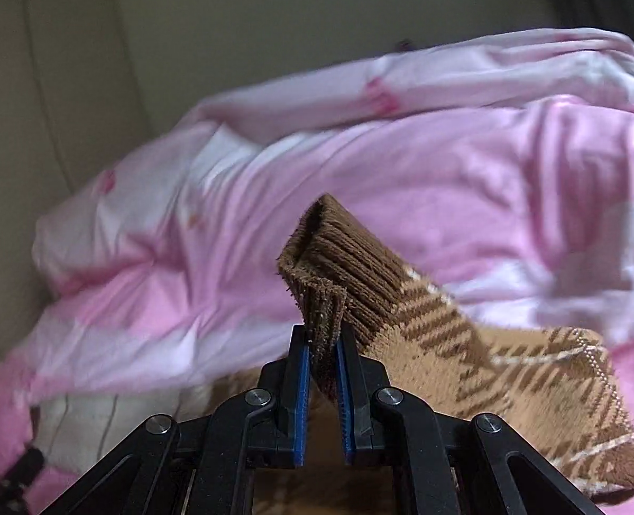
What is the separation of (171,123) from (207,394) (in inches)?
91.29

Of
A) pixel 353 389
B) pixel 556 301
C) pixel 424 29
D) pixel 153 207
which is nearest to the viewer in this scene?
pixel 353 389

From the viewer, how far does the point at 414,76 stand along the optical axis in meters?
0.398

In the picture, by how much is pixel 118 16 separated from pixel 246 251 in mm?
2507

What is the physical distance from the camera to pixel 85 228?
1.873 ft

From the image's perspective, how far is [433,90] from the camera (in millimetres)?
395

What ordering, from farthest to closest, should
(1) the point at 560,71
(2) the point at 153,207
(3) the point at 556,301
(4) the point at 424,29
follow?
(4) the point at 424,29, (2) the point at 153,207, (1) the point at 560,71, (3) the point at 556,301

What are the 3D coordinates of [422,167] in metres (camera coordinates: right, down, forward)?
(0.122, -0.103, 0.353)

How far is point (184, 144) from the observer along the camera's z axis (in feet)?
1.773

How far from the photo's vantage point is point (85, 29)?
1.303 metres

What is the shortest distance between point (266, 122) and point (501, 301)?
1.405 ft

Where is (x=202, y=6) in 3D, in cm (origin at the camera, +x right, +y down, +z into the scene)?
(-79.8, -171.8, 164.3)

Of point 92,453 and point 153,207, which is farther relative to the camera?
point 153,207

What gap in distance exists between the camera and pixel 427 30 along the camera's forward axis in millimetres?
1585

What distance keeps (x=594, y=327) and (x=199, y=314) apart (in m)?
0.484

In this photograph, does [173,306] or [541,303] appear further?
[173,306]

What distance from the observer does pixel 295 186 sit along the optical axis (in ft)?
1.417

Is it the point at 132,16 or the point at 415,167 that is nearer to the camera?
the point at 415,167

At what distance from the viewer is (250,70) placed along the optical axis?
6.120 feet

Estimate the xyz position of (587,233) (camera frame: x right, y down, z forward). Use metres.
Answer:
(0.265, -0.020, 0.238)

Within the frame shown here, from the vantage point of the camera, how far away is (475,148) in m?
0.334

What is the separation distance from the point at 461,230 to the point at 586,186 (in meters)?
0.152
